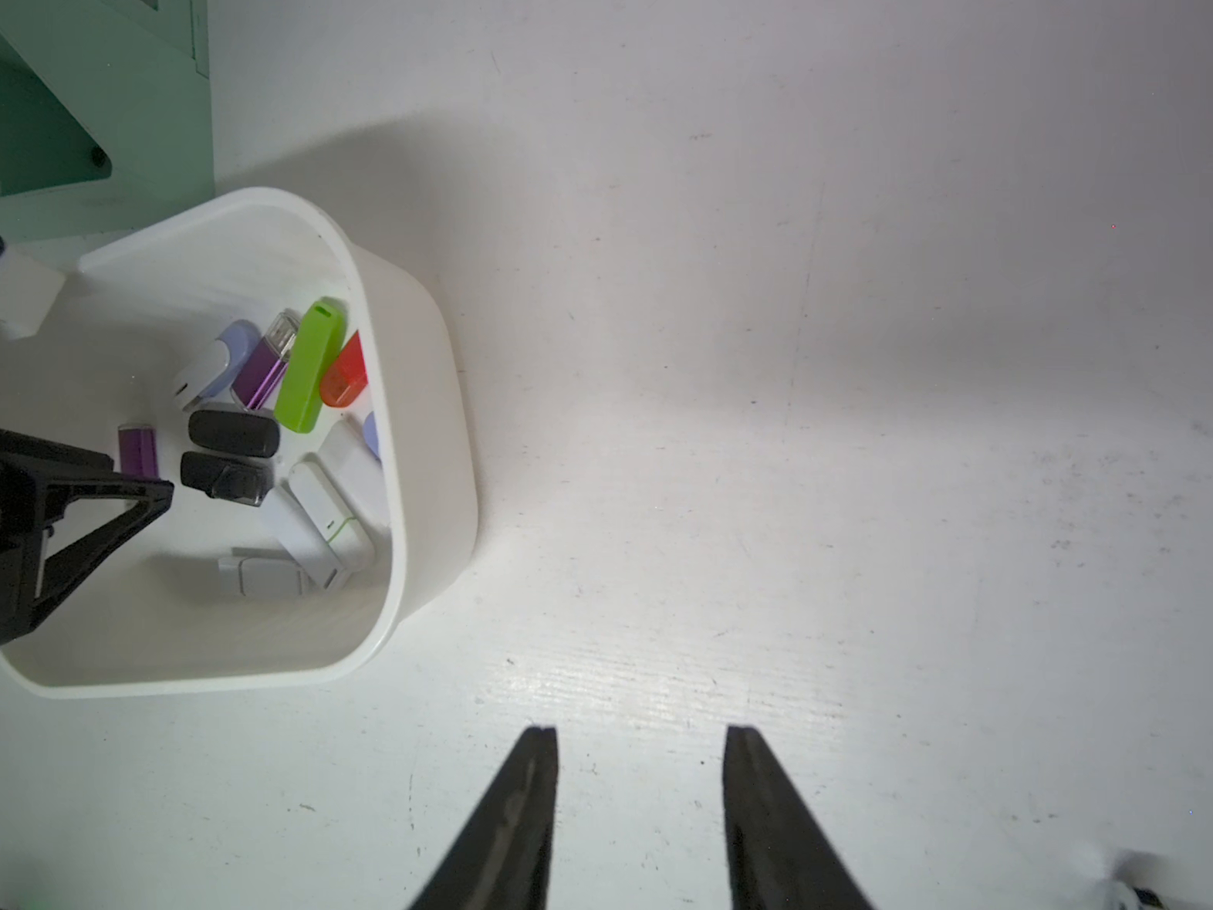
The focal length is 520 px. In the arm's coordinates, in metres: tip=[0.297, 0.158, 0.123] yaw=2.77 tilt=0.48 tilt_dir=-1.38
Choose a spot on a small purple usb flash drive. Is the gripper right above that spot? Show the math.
Small purple usb flash drive: pixel (139, 449)
Where the gripper would land: (708, 580)
Gap right in the image ≈ -0.299 m
Gap up in the image ≈ 0.042 m
Image right, in the arm's axes = (cos(yaw), sin(yaw)) = (cos(2.77), sin(2.77)) = (-0.932, 0.363)
Image up, in the arm's axes = (-sin(yaw), cos(yaw)) = (-0.363, -0.932)
Move = gap right × image right + gap up × image up = -0.299 × (-0.932, 0.363) + 0.042 × (-0.363, -0.932) = (0.263, -0.148) m
Target = tip + move = (0.297, 0.158) + (0.263, -0.148) = (0.560, 0.010) m
Distance to move = √(0.263² + (-0.148)²) = 0.302 m
Lined up (within 0.02 m)? 0.302 ≥ 0.02, so no
